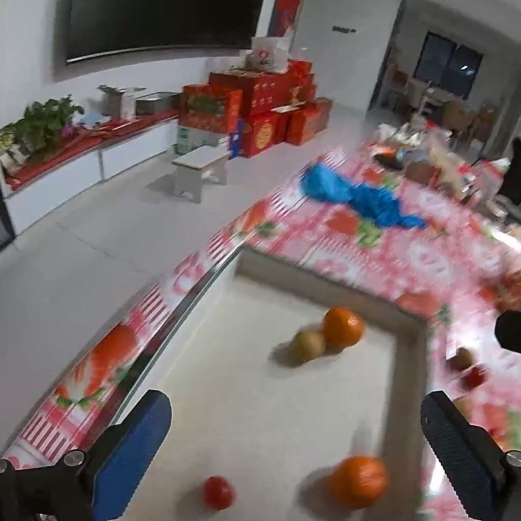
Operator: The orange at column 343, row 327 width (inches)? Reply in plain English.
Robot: For the orange at column 343, row 327, the width is 1.5 inches.
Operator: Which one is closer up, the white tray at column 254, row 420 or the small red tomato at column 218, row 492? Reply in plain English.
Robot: Between the white tray at column 254, row 420 and the small red tomato at column 218, row 492, the lens is nearest to the small red tomato.
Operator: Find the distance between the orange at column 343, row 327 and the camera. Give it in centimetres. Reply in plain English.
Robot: The orange at column 343, row 327 sits 26.8 centimetres from the camera.
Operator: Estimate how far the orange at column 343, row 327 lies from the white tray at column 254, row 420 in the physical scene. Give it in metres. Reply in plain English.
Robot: distance from the white tray at column 254, row 420 to the orange at column 343, row 327 is roughly 0.110 metres
